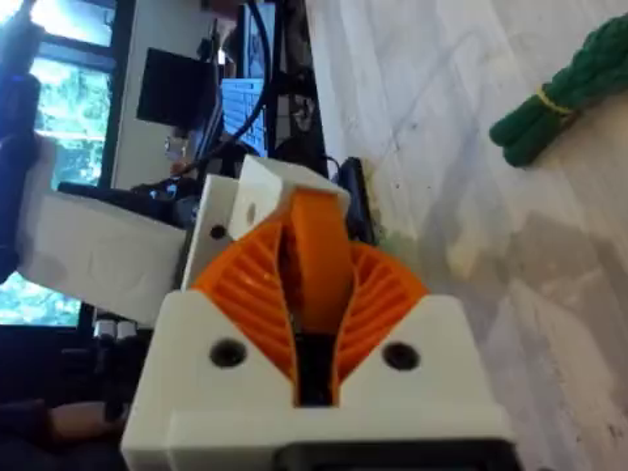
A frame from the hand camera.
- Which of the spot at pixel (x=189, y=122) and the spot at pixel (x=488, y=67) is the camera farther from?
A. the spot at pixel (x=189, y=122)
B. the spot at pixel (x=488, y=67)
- A
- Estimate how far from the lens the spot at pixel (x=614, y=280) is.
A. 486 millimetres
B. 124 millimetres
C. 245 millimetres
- C
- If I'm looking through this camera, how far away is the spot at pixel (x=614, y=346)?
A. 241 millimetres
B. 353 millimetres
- A
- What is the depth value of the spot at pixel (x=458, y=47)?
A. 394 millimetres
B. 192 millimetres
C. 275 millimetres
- A
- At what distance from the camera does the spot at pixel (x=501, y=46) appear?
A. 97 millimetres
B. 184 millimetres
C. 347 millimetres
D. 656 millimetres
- C
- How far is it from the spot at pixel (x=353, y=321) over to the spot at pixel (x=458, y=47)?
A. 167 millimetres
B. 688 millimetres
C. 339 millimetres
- C
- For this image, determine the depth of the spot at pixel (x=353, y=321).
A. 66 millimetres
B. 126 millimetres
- B
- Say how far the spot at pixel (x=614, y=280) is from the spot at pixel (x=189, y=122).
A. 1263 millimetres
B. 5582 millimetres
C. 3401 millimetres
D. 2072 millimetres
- D
